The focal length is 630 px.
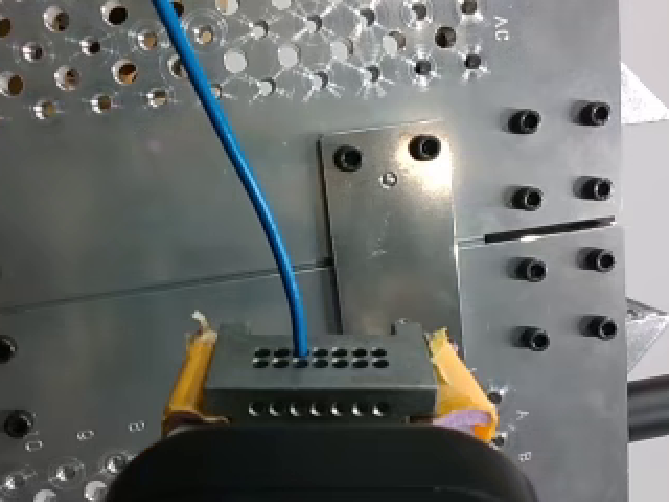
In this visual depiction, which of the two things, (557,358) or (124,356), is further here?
(557,358)

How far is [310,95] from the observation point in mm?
239

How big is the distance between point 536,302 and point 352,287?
80 mm

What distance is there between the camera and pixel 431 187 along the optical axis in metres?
0.247

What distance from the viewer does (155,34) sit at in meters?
0.226

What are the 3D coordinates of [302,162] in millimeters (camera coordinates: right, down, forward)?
(-12, -34, 242)

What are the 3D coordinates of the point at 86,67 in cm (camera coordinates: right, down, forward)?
(-8.8, -6.5, 22.4)

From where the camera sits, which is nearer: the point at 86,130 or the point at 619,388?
the point at 86,130

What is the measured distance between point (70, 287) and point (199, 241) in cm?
5.2

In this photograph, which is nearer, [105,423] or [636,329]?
[105,423]

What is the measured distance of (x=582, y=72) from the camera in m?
0.255

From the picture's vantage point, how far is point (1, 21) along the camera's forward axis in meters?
0.217

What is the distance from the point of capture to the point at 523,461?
0.280 metres

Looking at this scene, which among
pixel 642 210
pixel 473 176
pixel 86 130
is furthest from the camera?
pixel 642 210

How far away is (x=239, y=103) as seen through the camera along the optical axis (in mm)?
235

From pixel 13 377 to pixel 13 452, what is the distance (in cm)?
3.1

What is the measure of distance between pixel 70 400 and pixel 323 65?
16.2cm

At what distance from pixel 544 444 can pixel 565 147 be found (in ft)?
0.422

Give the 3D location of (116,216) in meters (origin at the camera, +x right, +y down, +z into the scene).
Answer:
(-0.082, -0.013, 0.234)

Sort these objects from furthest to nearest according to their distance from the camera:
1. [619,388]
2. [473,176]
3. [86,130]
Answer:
1. [619,388]
2. [473,176]
3. [86,130]

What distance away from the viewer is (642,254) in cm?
31.1

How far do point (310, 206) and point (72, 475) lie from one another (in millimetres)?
144

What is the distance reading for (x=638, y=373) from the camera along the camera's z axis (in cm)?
33.2
